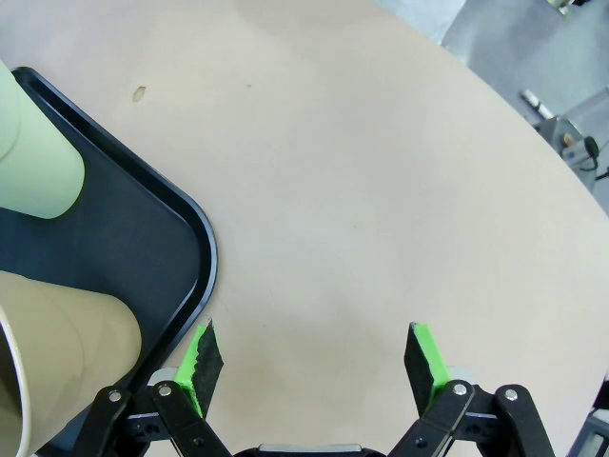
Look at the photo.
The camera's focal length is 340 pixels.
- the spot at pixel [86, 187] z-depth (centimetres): 23.3
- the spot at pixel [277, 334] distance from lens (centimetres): 24.3
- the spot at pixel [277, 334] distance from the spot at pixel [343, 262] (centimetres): 7.2
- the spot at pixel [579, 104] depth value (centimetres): 153.0
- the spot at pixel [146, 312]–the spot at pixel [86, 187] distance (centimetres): 11.2
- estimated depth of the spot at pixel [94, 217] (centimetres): 23.2
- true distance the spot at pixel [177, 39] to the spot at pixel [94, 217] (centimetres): 17.7
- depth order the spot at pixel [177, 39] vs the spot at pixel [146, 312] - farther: spot at pixel [177, 39]
